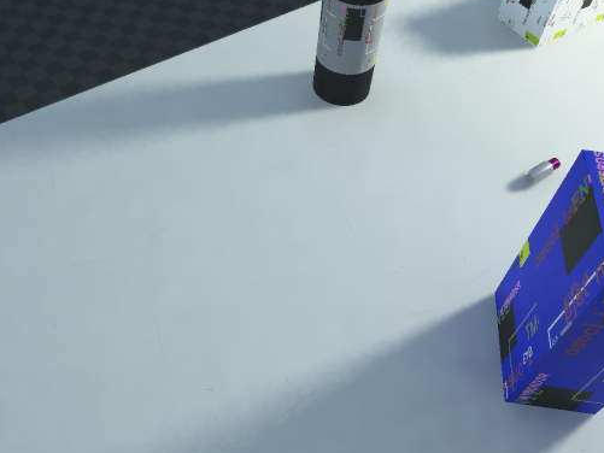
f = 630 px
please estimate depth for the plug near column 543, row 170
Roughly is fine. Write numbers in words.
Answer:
Five hundred eighty-nine millimetres.
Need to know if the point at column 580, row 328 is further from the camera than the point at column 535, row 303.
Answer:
Nope.
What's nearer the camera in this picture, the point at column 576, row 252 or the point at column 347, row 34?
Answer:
The point at column 576, row 252.
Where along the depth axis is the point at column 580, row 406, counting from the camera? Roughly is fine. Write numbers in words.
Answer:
Four hundred fifty-one millimetres.
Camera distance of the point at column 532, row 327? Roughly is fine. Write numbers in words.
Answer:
Four hundred twenty-six millimetres.
